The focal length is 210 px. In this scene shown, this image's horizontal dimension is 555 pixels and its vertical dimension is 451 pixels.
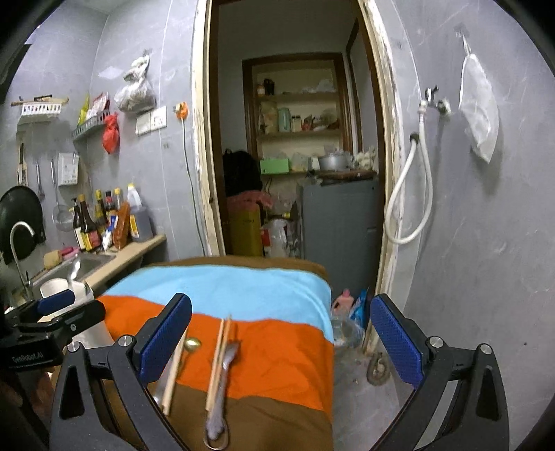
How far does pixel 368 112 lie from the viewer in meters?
1.28

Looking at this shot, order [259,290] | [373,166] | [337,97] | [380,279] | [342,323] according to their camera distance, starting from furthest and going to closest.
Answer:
[337,97]
[373,166]
[342,323]
[380,279]
[259,290]

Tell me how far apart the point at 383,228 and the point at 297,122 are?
4.932 feet

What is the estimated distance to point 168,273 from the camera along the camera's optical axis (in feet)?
1.59

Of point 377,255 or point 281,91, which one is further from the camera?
point 281,91

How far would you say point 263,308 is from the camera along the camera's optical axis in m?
0.37

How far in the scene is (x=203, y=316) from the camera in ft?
1.17

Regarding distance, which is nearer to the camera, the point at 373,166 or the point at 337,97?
the point at 373,166

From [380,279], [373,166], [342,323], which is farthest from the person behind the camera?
[373,166]

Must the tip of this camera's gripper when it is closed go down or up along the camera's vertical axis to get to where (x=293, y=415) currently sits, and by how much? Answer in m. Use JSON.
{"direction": "down", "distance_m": 0.175}

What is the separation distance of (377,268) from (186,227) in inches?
33.60

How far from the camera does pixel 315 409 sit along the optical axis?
7.59 inches

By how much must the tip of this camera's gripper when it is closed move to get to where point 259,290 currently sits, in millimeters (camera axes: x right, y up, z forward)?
(-40, -77, 289)

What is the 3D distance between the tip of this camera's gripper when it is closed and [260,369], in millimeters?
195

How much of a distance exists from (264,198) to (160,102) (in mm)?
1283

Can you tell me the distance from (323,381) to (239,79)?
226.2cm

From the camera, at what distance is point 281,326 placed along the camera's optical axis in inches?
13.03

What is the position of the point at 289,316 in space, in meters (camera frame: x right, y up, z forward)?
(0.018, -0.145, 0.356)

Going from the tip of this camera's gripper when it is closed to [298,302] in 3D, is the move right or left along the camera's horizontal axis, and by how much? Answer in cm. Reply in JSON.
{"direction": "right", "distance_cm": 3.5}

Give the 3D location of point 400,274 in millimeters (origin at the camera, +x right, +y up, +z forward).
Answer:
(505, -168, 778)

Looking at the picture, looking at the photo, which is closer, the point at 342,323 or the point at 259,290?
the point at 259,290

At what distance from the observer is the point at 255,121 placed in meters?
1.81

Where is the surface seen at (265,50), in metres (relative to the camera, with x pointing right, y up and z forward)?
(-0.130, 1.804, 1.518)

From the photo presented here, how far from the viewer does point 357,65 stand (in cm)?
123.9

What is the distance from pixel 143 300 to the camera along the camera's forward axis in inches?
14.95

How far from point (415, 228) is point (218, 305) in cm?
73.5

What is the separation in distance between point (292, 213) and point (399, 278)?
3.684ft
